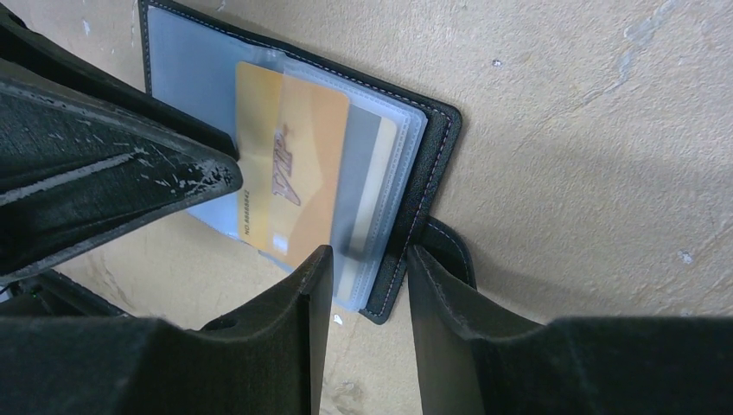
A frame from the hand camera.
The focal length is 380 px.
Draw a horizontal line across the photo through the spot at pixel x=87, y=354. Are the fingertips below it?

No.

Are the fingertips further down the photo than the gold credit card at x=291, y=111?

Yes.

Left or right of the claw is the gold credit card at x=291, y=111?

Left.

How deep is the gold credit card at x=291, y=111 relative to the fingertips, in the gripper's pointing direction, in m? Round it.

0.05 metres.

